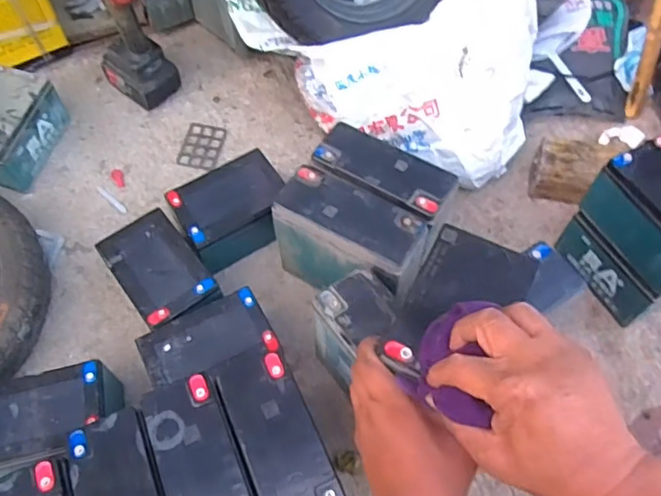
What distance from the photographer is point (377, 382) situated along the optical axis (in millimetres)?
474

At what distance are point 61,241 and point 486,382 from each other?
68.5cm

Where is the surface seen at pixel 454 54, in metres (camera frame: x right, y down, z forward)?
(0.171, -0.266, 0.799)

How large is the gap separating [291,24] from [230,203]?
252 mm

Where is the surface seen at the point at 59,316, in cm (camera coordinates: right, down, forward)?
(-37.9, 9.6, 78.4)

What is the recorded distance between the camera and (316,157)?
72.4 centimetres

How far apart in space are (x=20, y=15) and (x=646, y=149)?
3.059 feet

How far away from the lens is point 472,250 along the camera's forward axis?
0.530m

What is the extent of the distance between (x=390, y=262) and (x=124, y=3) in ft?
1.695

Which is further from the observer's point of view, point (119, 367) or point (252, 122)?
point (252, 122)

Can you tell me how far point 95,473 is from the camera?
1.707 feet

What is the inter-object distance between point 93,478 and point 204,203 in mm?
365

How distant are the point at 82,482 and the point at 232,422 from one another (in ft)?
0.479

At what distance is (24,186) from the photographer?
85.6 centimetres

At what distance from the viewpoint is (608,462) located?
36.0 centimetres

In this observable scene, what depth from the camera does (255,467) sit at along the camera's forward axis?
0.520 meters

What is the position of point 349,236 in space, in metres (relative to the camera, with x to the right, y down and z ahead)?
(0.022, -0.013, 0.662)

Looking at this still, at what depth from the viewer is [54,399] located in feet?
2.074

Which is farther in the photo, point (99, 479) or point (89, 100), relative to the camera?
point (89, 100)

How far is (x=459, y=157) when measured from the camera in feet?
2.750

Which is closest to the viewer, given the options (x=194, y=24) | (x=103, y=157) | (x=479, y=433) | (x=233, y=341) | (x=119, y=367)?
(x=479, y=433)

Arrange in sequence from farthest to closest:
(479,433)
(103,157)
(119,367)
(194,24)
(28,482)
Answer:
(194,24)
(103,157)
(119,367)
(28,482)
(479,433)

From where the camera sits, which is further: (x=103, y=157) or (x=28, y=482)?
(x=103, y=157)
